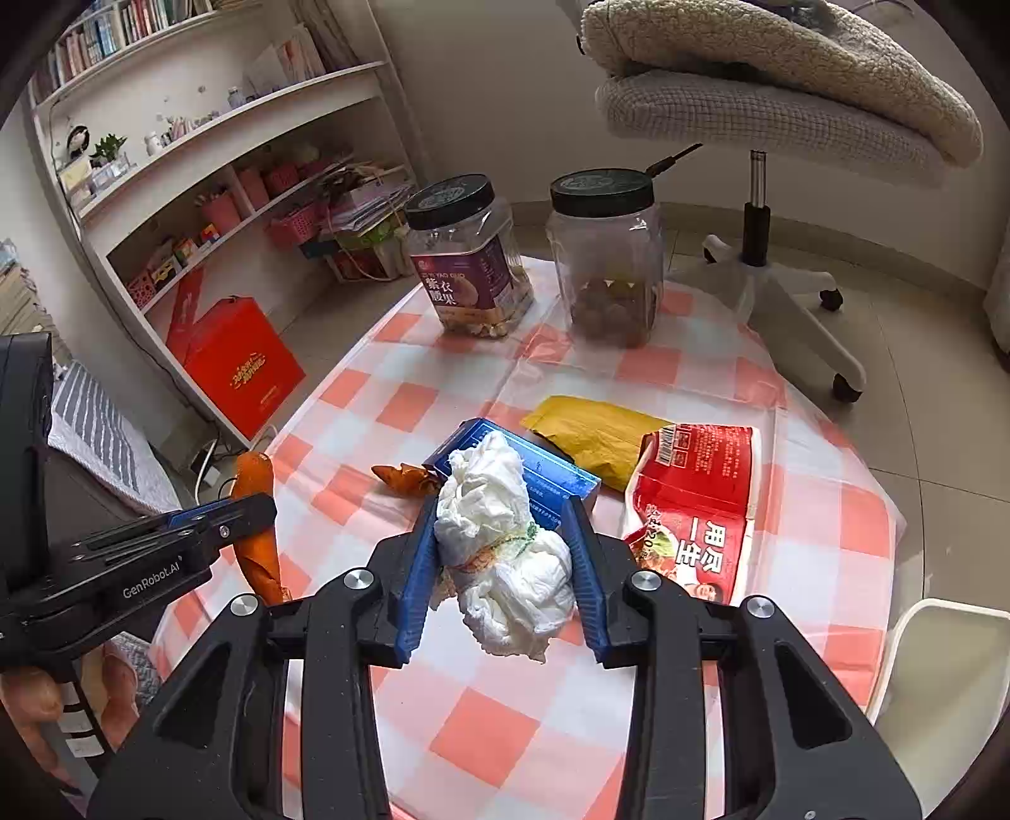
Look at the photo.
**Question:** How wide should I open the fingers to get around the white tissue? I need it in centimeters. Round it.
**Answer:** 3 cm

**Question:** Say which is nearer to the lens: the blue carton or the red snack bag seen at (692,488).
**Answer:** the red snack bag

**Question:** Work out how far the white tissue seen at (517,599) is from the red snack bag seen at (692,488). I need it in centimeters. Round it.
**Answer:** 17 cm

